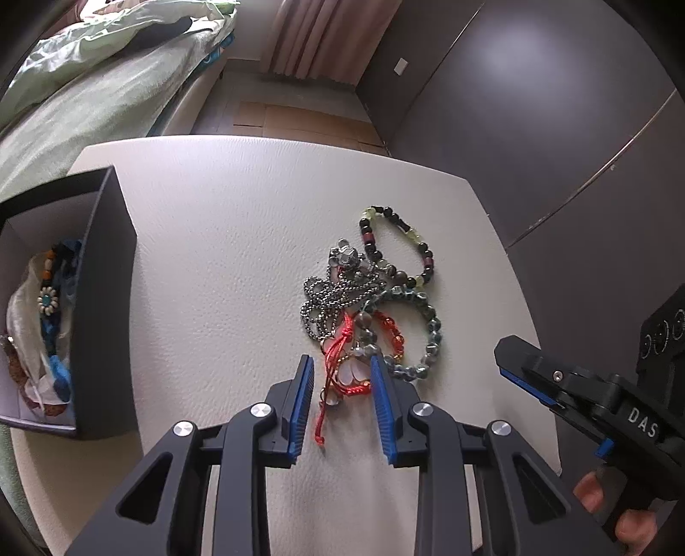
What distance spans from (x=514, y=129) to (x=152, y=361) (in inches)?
32.95

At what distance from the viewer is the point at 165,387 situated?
4.06 inches

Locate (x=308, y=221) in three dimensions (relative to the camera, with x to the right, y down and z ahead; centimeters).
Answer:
(-2.4, -5.0, 17.7)

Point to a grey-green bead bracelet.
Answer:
(428, 338)

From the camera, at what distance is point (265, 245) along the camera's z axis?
0.158m

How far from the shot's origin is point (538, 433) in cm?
16.7

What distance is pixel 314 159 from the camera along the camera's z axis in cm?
20.9

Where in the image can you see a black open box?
[99, 300]

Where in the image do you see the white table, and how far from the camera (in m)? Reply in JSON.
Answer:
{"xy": [223, 240], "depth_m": 0.149}

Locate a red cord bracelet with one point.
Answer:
(338, 377)

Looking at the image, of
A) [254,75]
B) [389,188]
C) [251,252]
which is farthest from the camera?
[254,75]

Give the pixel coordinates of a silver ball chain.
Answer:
[330,295]

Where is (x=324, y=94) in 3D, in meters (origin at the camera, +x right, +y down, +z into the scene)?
(-0.103, -1.154, 1.205)

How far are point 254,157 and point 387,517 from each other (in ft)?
0.888

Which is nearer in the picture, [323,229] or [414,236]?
[323,229]

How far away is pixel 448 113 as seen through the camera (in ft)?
2.333

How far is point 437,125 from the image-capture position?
774mm

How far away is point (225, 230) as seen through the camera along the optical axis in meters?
0.152

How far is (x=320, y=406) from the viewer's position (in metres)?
0.129

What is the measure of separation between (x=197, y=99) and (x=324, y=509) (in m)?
1.014

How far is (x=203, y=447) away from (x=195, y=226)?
0.132m

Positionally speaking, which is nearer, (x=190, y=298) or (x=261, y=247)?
(x=190, y=298)
